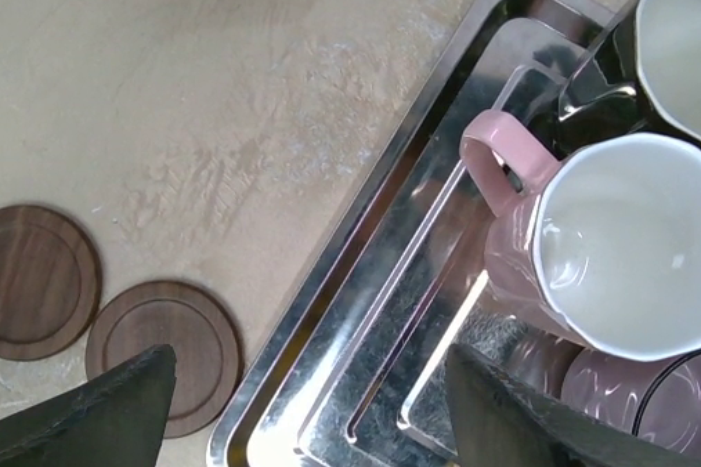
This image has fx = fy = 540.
Prompt: If the gripper moved left, as seen from its wrist camera, would that carry it toward the pinkish-white cup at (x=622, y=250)?
Response: no

Prompt: If a left-to-right scan line sweeps across the photo, does it pass the gripper after or before the pinkish-white cup?
Response: before

